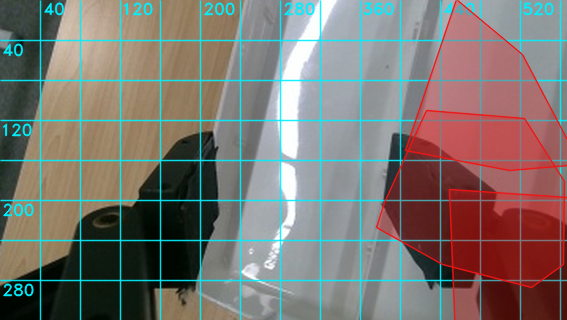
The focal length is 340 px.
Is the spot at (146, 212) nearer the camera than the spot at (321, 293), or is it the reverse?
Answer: It's the spot at (146, 212).
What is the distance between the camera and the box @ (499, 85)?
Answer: 6.3 inches, roughly.
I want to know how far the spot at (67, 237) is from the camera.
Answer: Approximately 14.3 inches.
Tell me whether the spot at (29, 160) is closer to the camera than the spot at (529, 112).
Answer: No.
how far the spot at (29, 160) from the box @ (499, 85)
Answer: approx 17.9 inches
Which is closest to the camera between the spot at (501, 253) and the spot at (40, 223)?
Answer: It's the spot at (501, 253).
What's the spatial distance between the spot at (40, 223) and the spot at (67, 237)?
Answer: I get 1.6 inches.
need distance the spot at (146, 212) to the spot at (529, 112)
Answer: Somewhere around 6.6 inches.
